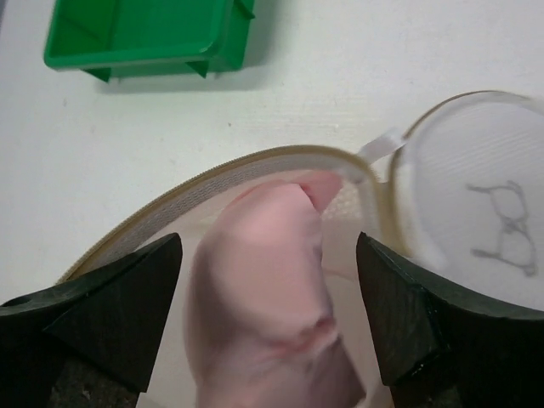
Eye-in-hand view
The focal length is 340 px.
Which is nearer to the camera, would you say: the point at (252, 267) or the point at (19, 179)? The point at (252, 267)
How much greater is the camera distance to the point at (439, 201) than to the point at (34, 297)? 16.0 cm
How distant is the point at (252, 267) from the point at (110, 380)? 6.7 cm
Estimate the camera's range to the point at (493, 267). 22.2 cm
Camera-to-point at (487, 294) range? 22.2 cm
Next, the distance between the point at (493, 267) and the point at (19, 179). 58.1 cm
